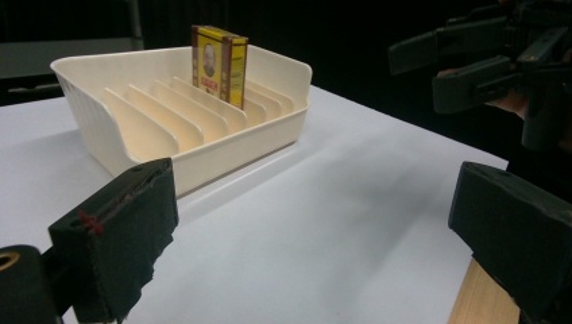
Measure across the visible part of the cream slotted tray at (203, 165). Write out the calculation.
Physical span: about 22.8 cm
Edges: (80, 129), (307, 110)
Span in pixels = sqrt((307 - 80)^2 + (129 - 110)^2) = 228 px
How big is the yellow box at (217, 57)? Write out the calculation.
Physical span: about 6.3 cm
Edges: (215, 94), (220, 30)
Span in pixels = sqrt((220 - 215)^2 + (94 - 30)^2) = 64 px
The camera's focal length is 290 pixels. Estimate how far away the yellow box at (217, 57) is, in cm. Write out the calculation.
Depth = focal length * physical span / span in pixels = 290 * 6.3 / 64 = 28.5 cm
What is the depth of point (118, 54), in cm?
29.2
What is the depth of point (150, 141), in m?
0.257
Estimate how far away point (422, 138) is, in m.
0.447
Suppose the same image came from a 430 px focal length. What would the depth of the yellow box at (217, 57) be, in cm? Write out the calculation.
Depth = focal length * physical span / span in pixels = 430 * 6.3 / 64 = 42.3 cm
